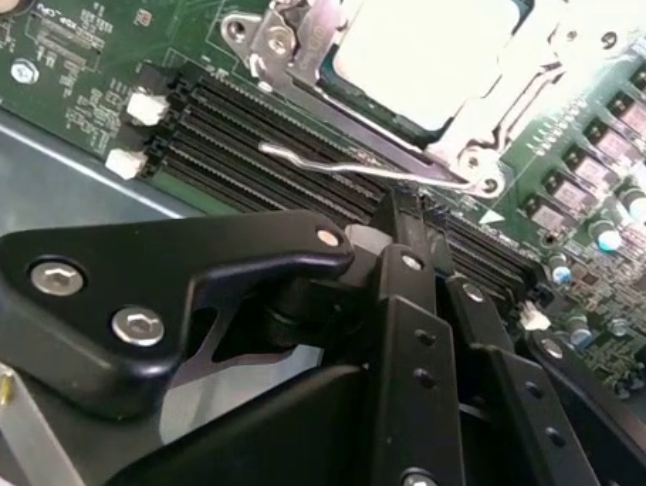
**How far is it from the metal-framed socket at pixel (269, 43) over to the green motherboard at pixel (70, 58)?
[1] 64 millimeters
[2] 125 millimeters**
1

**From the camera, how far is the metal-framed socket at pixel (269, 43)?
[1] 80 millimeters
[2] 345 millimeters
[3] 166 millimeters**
3

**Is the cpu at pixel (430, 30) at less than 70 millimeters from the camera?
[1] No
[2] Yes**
1

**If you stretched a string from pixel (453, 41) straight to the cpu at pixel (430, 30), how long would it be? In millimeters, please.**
7 millimeters

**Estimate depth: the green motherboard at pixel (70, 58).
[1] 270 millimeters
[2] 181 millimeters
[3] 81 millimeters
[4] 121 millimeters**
2

